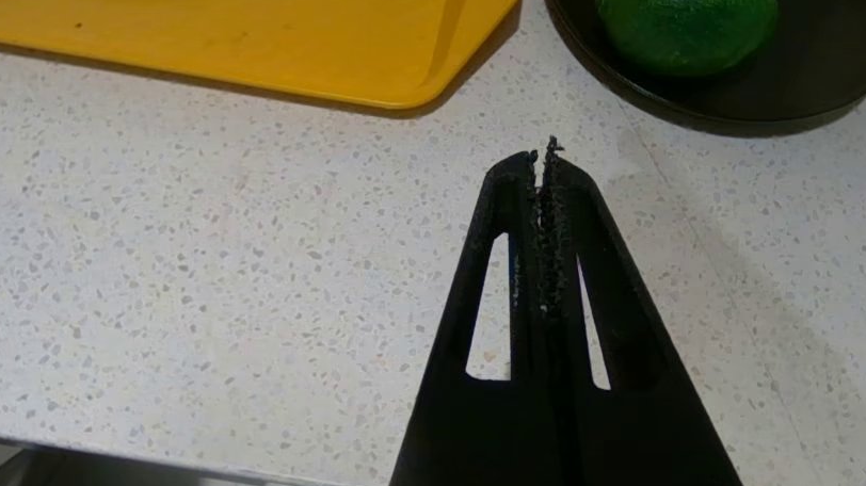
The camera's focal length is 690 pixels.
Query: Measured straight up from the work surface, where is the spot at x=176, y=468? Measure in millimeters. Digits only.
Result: 0
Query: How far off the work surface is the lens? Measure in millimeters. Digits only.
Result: 280
